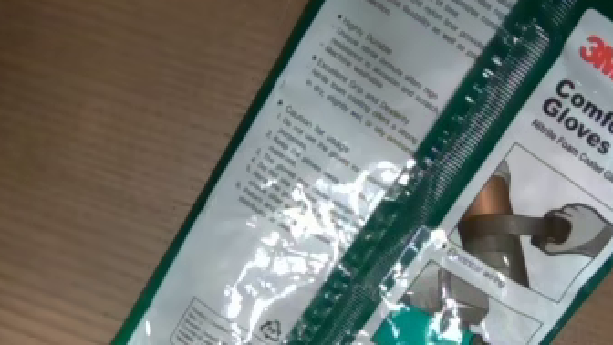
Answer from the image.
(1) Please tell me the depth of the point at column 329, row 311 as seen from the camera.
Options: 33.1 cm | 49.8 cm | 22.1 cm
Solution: 22.1 cm
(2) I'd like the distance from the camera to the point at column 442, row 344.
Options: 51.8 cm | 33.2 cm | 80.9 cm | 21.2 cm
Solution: 21.2 cm
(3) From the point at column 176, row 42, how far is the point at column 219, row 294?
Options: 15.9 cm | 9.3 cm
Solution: 9.3 cm
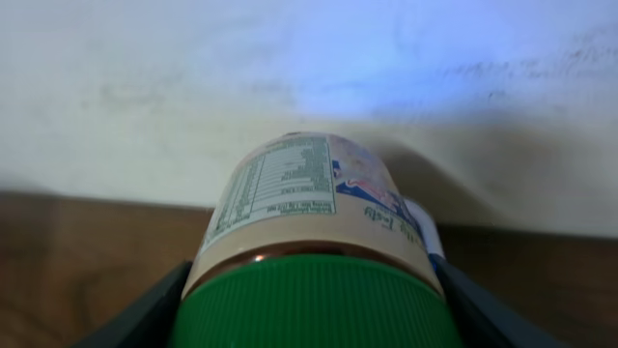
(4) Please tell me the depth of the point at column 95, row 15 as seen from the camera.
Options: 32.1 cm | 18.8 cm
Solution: 18.8 cm
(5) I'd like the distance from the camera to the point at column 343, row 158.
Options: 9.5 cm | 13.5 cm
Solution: 9.5 cm
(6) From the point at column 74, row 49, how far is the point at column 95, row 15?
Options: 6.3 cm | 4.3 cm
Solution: 4.3 cm
